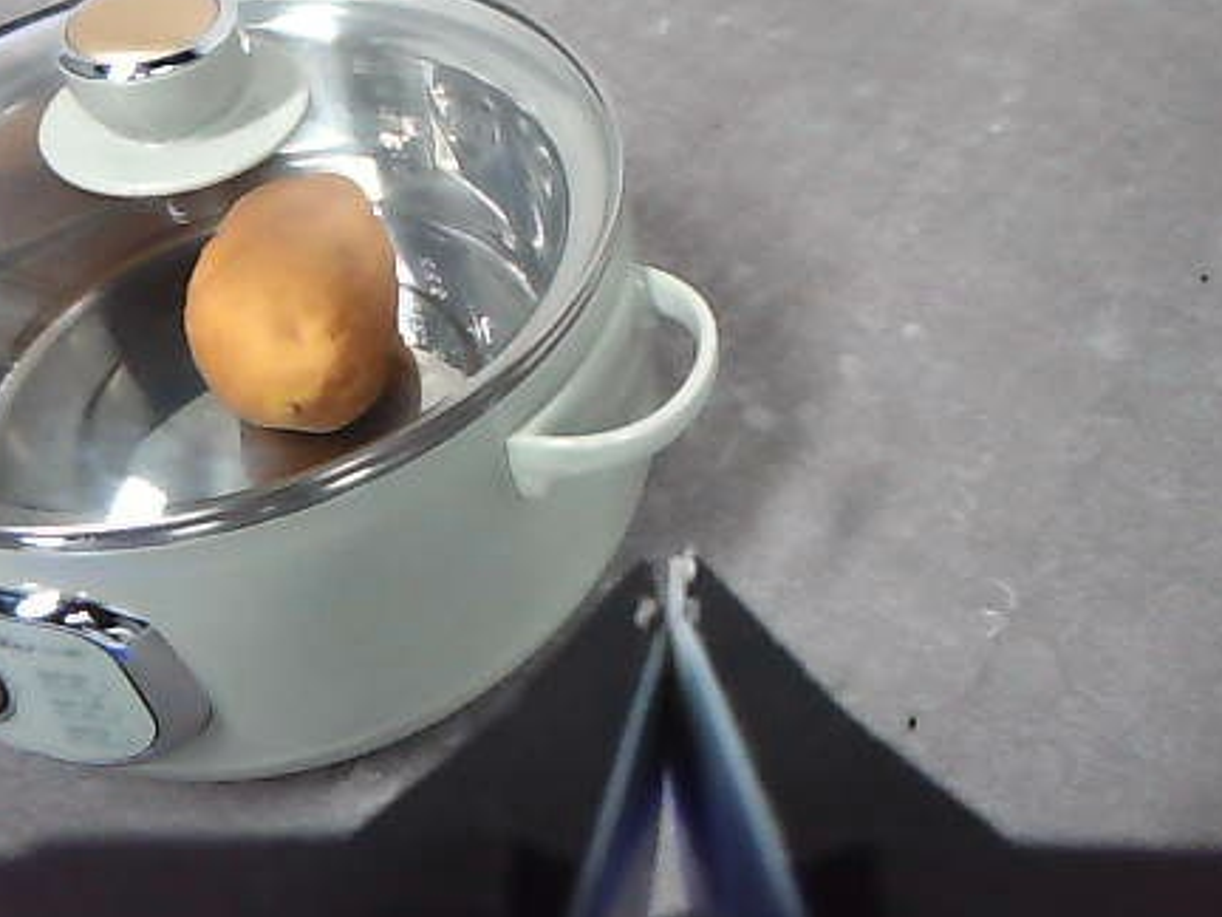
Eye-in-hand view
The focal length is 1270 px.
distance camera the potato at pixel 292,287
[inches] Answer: 15.1 inches
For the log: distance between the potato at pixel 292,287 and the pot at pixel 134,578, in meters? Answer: 0.116 meters
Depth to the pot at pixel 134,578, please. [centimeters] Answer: 29.2 centimeters
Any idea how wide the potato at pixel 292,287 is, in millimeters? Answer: 61 millimeters
